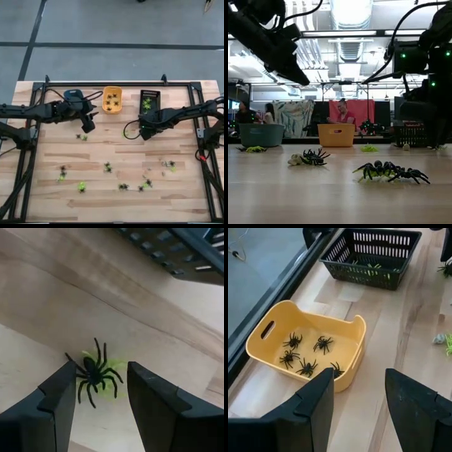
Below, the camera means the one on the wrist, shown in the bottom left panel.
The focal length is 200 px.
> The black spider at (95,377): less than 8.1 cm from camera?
No.
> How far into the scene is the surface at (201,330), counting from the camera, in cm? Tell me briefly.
13.1 cm or so.
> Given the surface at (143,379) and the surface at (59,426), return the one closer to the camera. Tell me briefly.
Looks like the surface at (59,426).
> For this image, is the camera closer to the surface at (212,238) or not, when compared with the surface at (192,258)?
No.
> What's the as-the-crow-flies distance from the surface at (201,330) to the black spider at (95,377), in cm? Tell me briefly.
Approximately 7.1 cm.
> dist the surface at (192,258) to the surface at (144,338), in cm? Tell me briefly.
About 5.3 cm.
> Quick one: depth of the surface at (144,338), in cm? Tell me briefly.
Close to 12.2 cm.
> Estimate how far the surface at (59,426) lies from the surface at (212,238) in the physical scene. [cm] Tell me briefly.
That's roughly 12.1 cm.
